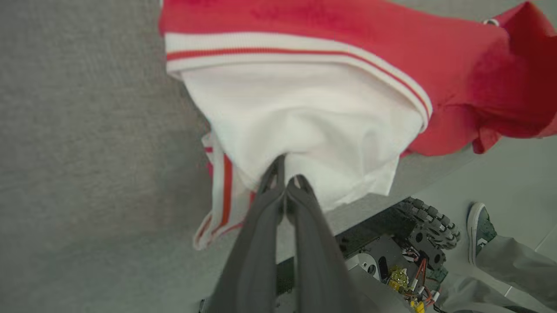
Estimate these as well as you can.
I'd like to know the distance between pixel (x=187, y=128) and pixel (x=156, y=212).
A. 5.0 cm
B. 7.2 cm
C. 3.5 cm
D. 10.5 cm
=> A.
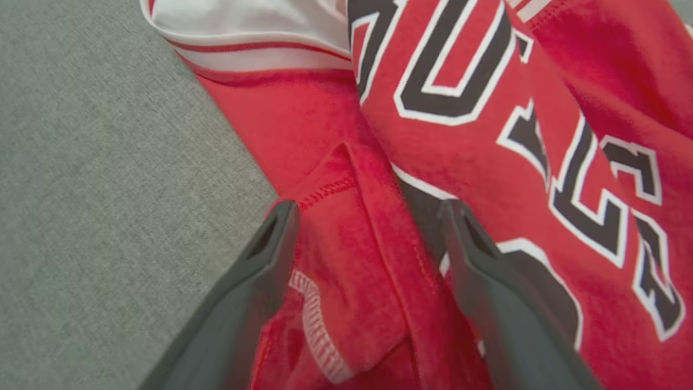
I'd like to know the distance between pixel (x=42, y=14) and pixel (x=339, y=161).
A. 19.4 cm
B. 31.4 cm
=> A.
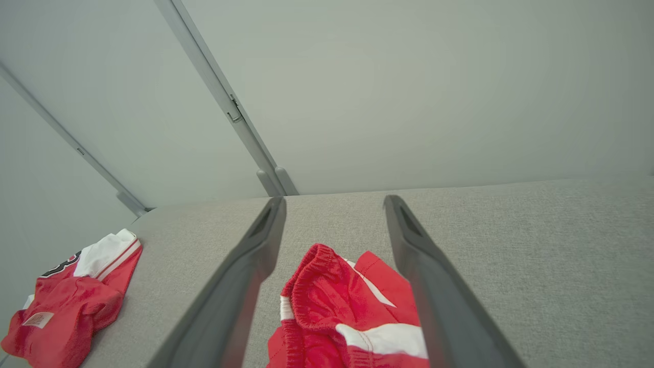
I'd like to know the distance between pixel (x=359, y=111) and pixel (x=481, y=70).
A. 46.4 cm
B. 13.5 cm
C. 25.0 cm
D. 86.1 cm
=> C.
